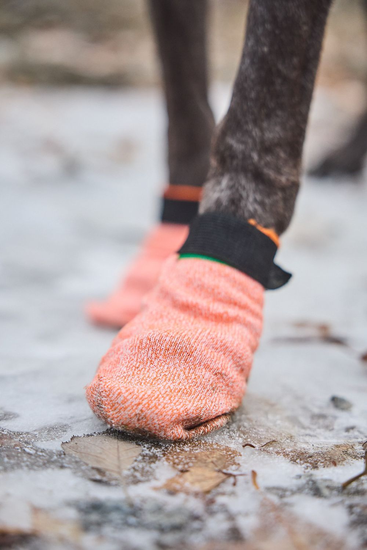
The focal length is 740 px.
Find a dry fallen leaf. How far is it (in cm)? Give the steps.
Pixel: (199, 466)
Endpoints: (159, 487), (239, 453)
Size in pixels = √((239 - 159)² + (487 - 453)²) = 87 px
Actual size ≈ 3.5 cm
Depth = focal length · actual size / size in pixels = 740 · 3.5 / 87 = 29.8 cm
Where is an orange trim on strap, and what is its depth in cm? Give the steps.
Pixel: (183, 193)
Endpoints: (164, 192), (202, 193)
Size in pixels = √((202 - 164)² + (193 - 192)²) = 38 px
Actual size ≈ 2.8 cm
Depth = focal length · actual size / size in pixels = 740 · 2.8 / 38 = 54.5 cm
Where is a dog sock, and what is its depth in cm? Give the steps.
Pixel: (190, 335)
Endpoints: (134, 431), (254, 226)
Size in pixels = √((254 - 134)² + (431 - 226)²) = 238 px
Actual size ≈ 10.8 cm
Depth = focal length · actual size / size in pixels = 740 · 10.8 / 238 = 33.6 cm
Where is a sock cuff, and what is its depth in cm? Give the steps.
Pixel: (235, 247)
Endpoints: (190, 224), (290, 275)
Size in pixels = √((290 - 190)² + (275 - 224)²) = 112 px
Actual size ≈ 5.4 cm
Depth = focal length · actual size / size in pixels = 740 · 5.4 / 112 = 35.7 cm
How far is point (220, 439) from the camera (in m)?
0.32
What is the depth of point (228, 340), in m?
0.33
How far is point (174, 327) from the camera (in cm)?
33.3
